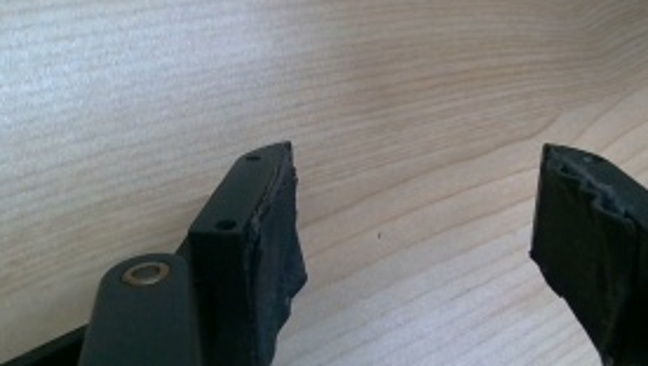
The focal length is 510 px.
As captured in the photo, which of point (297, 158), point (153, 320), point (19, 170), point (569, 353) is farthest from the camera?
point (569, 353)

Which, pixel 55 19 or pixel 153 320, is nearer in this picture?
pixel 153 320

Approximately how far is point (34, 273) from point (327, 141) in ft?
0.23

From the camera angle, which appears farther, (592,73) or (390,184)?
(592,73)

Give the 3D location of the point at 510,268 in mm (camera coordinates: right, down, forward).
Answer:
(58, 27, 155)

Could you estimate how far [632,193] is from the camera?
0.08 meters

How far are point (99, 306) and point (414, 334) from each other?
0.320 ft

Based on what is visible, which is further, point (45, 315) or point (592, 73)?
point (592, 73)

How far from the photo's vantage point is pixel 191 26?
122mm

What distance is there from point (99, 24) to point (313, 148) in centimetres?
5.6

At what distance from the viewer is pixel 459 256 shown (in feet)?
0.49

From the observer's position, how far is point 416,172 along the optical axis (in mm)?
144

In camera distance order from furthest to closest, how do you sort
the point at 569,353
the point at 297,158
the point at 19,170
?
1. the point at 569,353
2. the point at 297,158
3. the point at 19,170

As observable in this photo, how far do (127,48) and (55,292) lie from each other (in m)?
0.06

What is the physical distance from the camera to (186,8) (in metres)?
0.12

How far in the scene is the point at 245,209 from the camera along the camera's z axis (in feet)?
0.26

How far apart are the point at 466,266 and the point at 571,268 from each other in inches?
2.48

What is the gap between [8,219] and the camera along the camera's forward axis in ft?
0.35

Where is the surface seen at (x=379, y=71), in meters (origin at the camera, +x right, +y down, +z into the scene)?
(0.016, -0.031, 0.140)

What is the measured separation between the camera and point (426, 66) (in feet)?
0.48

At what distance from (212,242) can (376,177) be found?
2.87 inches

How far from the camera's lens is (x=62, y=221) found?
11.2 cm

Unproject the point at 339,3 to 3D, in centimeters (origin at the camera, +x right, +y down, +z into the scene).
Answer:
(0.4, -4.8, 13.6)
